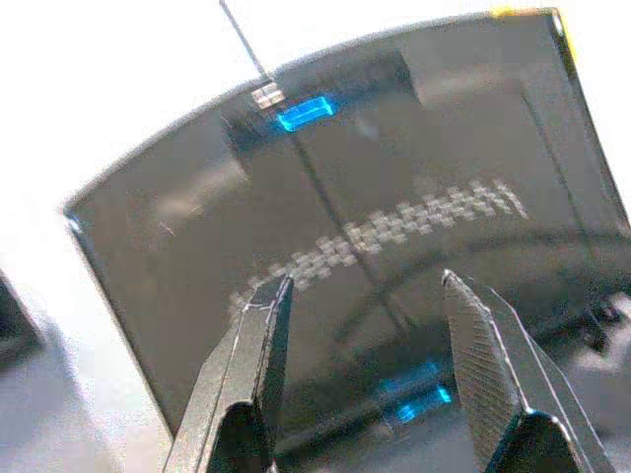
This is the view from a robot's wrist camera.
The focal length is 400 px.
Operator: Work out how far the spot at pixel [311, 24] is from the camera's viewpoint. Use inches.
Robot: 16.6 in.
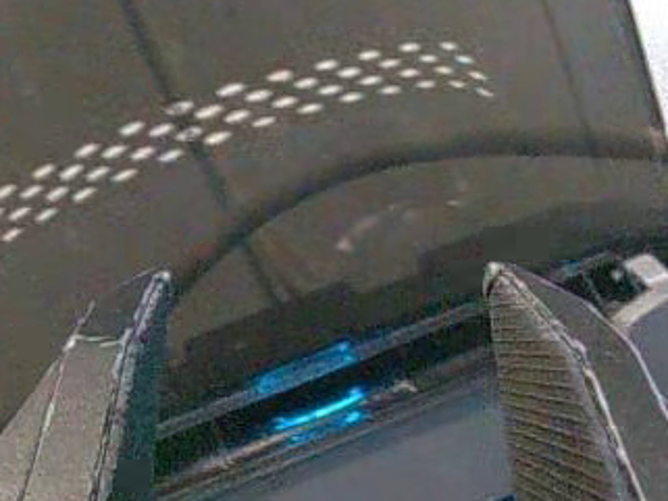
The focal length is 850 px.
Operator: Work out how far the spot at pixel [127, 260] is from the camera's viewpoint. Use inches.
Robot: 14.9 in.
